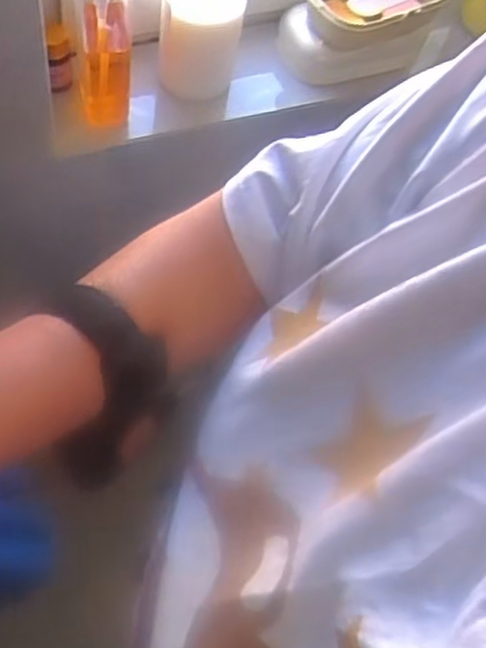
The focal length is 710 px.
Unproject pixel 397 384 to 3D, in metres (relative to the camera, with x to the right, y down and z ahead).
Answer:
(0.049, 0.020, 0.240)

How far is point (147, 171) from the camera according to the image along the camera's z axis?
2.215 ft

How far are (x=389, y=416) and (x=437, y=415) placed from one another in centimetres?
1.8

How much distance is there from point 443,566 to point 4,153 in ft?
1.686

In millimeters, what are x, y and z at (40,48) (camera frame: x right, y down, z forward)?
(-163, -221, 549)

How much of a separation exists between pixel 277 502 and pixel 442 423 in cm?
7.6

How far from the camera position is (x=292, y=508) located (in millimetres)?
263

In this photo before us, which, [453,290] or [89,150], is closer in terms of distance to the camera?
[453,290]

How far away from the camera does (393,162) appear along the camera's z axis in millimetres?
294

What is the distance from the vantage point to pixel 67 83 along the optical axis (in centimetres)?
66.2

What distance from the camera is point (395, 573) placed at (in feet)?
0.686

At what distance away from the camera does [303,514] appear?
0.256 meters

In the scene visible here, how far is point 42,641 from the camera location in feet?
3.010

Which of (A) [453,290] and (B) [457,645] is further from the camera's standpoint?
(A) [453,290]

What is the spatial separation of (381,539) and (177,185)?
0.535 metres

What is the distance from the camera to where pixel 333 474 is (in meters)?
0.253

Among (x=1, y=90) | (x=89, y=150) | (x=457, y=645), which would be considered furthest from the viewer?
(x=89, y=150)

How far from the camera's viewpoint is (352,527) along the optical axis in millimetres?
222

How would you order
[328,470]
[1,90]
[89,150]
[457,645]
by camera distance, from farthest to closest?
[89,150]
[1,90]
[328,470]
[457,645]

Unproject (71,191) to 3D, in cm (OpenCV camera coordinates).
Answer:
(-16.2, -12.5, 65.1)

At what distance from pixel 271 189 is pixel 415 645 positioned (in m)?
0.221

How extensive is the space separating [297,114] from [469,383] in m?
0.538
